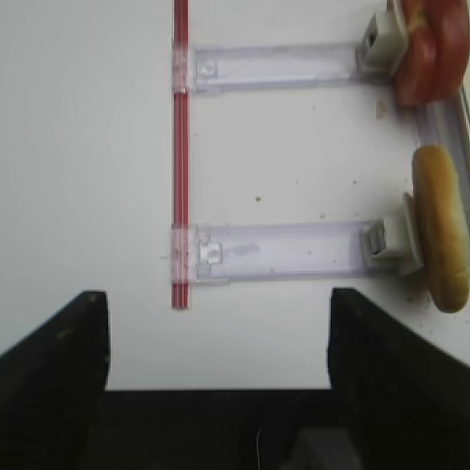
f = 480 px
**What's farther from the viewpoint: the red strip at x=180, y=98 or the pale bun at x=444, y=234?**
the red strip

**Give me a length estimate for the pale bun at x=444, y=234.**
approx. 8 cm

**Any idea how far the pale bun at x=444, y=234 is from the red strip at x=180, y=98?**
approx. 20 cm

